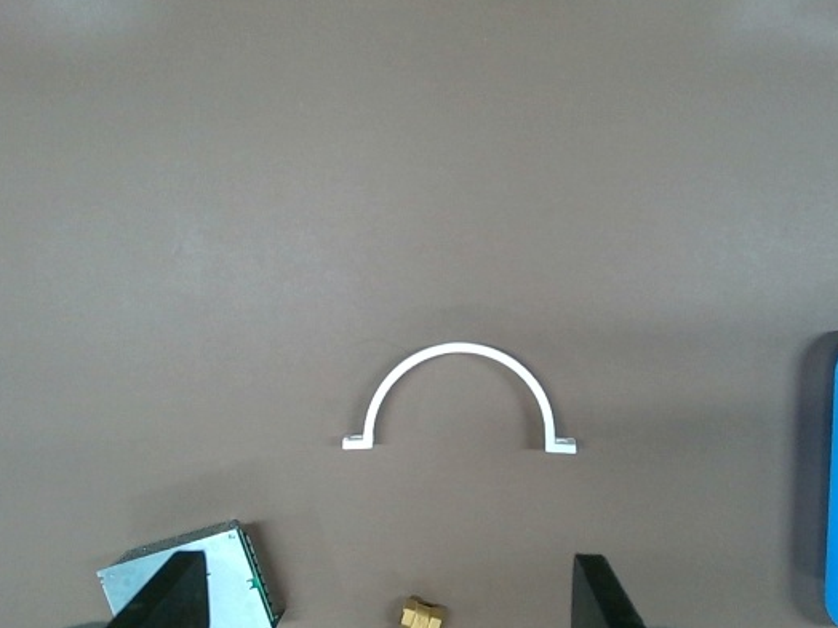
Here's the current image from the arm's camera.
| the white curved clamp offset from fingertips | right: 34 millimetres; up: 36 millimetres; forward: 359 millimetres |
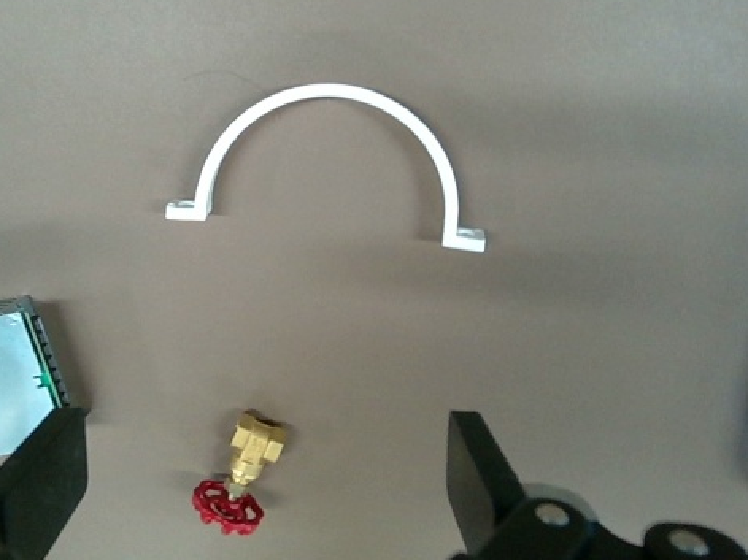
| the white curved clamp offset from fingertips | right: 101 millimetres; up: 28 millimetres; forward: 211 millimetres |
